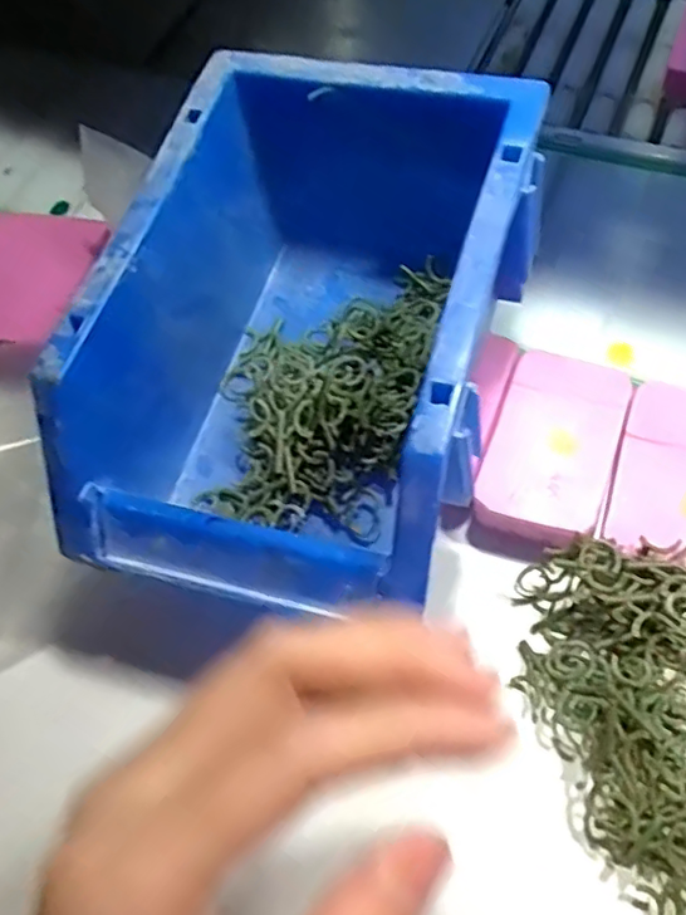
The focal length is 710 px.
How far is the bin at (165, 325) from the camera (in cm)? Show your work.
Edges: (301, 56), (301, 612)
Real span ≈ 19.1 cm
Span in pixels = 612 - 56 = 556 px
Distance from the camera = focal length * real span / span in pixels = 710 * 19.1 / 556 = 24.4 cm
